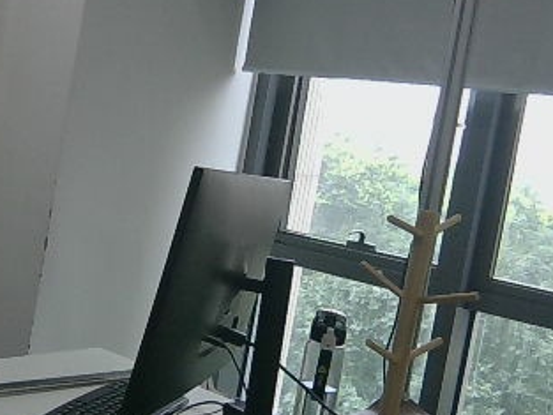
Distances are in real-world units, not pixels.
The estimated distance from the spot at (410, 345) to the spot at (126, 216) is 1.68 m.
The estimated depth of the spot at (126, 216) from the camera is 2.66 m.
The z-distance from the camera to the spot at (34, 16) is 2.41 m.
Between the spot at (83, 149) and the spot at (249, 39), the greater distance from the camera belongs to the spot at (249, 39).
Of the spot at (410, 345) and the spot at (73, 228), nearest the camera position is the spot at (410, 345).
